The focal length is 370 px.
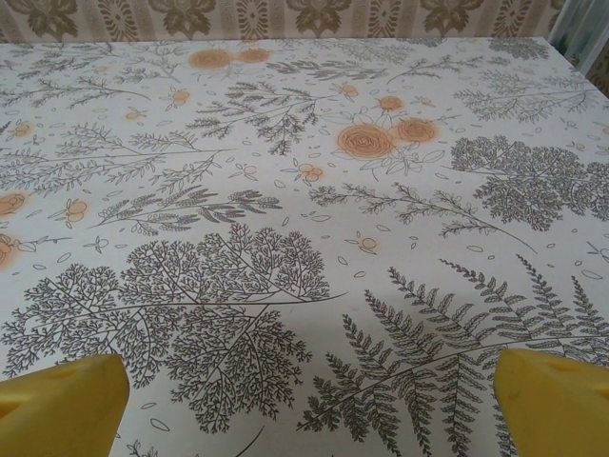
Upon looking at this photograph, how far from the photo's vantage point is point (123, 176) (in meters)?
0.24

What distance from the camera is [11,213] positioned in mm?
221

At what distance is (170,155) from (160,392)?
0.16 meters

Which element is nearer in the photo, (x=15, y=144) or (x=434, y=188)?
(x=434, y=188)

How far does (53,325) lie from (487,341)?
0.674ft

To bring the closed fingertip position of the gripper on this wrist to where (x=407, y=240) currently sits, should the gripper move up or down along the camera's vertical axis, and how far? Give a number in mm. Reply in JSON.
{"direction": "up", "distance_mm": 29}

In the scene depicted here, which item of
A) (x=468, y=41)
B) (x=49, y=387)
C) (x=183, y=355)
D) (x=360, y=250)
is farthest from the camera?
(x=468, y=41)

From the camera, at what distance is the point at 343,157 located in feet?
0.84

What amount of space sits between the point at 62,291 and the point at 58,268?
16 mm

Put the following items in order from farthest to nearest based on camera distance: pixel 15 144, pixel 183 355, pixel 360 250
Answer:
pixel 15 144, pixel 360 250, pixel 183 355

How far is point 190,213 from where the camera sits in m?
0.22

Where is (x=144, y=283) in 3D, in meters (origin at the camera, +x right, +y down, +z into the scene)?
(-0.084, 0.028, 0.191)

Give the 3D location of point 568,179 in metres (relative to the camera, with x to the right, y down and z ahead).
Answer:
(0.174, -0.033, 0.245)

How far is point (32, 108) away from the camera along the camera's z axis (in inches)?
11.53

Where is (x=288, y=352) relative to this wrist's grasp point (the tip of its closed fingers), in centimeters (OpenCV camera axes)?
(-1.0, 2.1, 7.5)

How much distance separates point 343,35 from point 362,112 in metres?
0.17

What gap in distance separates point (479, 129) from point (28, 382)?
29.8 centimetres

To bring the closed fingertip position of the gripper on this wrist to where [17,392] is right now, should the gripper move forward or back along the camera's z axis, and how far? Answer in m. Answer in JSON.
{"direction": "back", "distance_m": 0.022}

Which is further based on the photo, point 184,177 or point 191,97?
point 191,97

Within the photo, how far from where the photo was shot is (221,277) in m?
0.19

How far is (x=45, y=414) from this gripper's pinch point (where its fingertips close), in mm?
55

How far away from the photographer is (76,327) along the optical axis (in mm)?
175

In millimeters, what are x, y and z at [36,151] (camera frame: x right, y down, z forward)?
(-190, -54, 258)

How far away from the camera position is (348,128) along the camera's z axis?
0.917 feet

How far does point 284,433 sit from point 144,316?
0.282ft

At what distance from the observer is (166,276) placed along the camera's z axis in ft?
0.64

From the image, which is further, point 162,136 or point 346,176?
point 162,136
